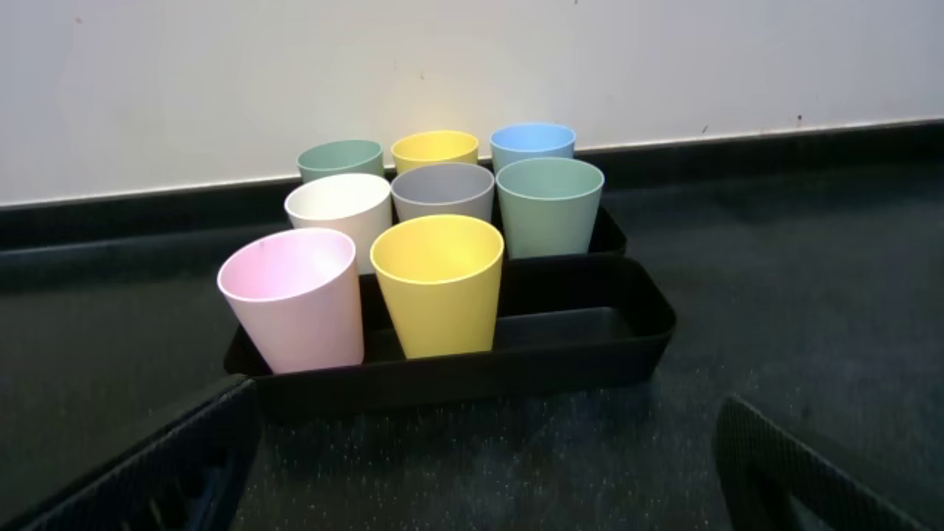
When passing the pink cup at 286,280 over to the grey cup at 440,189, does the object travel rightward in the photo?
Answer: Yes
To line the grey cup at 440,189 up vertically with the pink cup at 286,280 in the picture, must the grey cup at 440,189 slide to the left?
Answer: Yes
